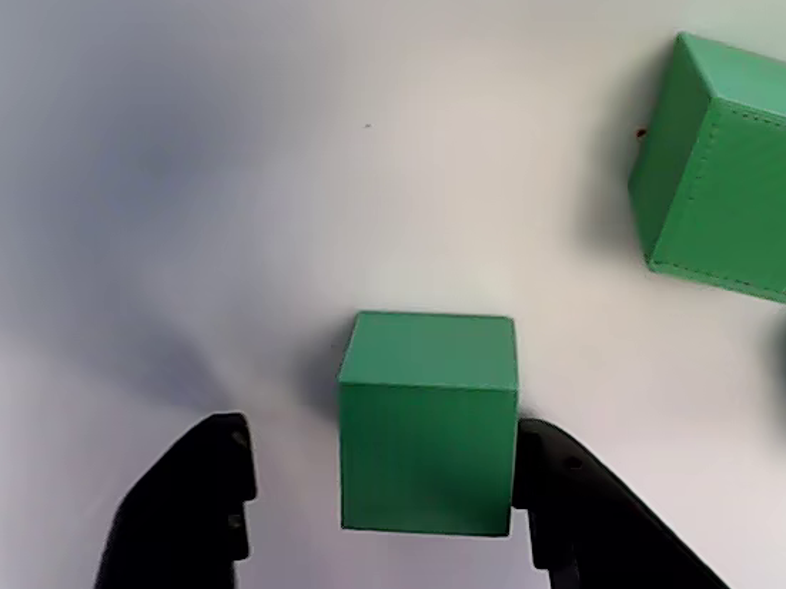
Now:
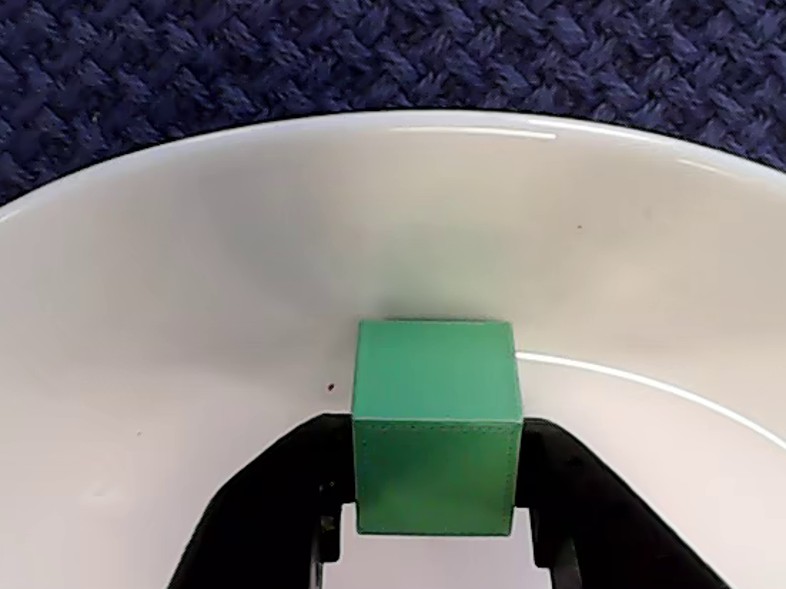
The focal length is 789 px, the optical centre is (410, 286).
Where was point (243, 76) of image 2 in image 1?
out of view
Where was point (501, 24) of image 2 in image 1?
out of view
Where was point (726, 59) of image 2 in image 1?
out of view
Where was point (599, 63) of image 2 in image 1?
out of view
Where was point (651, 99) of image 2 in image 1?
out of view
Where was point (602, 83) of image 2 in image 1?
out of view
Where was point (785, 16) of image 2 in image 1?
out of view
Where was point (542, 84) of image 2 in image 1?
out of view
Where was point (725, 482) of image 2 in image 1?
out of view
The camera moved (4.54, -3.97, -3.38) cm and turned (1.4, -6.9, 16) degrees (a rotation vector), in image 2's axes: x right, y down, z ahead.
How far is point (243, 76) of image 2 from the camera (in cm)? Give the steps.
Match in image 1: out of view, so can't triangulate
Depth by eye ≈ 9.1 cm
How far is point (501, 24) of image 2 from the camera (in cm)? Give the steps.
Match in image 1: out of view, so can't triangulate
Depth by eye ≈ 9.0 cm
